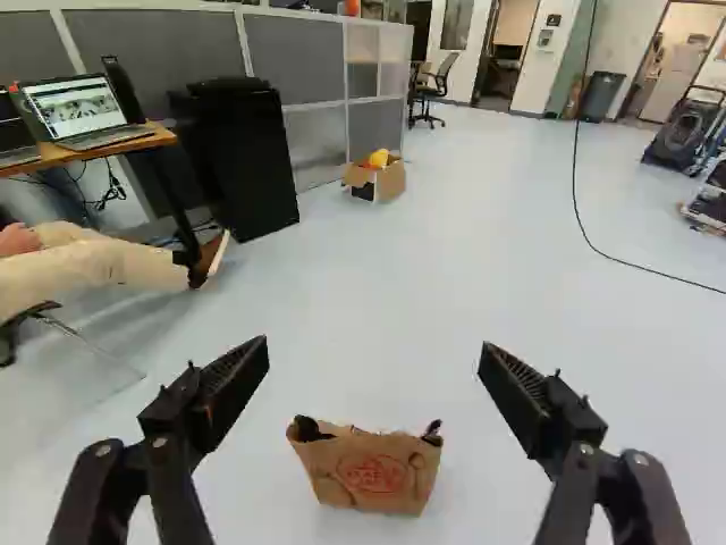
Tell me if the tall black box is beyond 2.3 m from the camera. Yes or no? No
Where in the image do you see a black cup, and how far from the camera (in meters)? This image doesn't seem to have a black cup in it.
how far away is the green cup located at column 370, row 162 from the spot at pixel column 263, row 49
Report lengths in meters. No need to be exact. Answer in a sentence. I can't find the green cup in this picture.
Give a pixel on the bag, and its distance along the optical axis in meters. column 369, row 483, 0.7 m
Give the pixel coordinates of a partition. column 297, row 59
The table — depth in meters? No need to be exact. Tell me briefly. Around 0.9 m.
